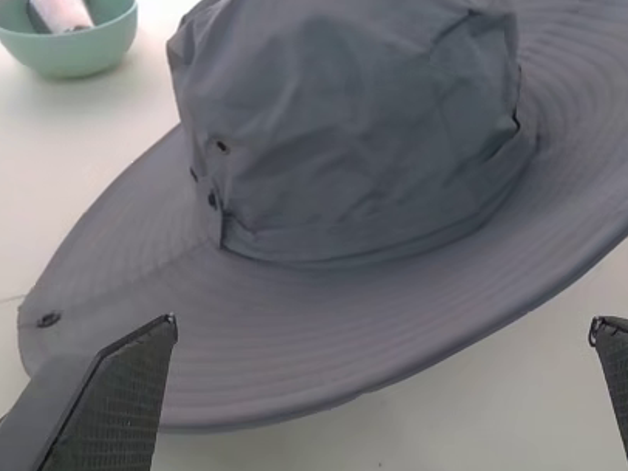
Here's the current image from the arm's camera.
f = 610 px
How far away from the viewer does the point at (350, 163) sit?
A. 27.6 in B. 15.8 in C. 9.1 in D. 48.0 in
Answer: C
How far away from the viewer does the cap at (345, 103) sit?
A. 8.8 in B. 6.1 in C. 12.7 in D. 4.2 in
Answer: A
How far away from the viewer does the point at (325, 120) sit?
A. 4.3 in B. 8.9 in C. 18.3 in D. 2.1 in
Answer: B
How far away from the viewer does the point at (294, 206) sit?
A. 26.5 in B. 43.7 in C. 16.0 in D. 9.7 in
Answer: D
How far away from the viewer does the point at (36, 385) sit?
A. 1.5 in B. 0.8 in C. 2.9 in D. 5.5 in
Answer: C
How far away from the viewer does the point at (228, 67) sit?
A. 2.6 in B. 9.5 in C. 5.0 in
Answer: B
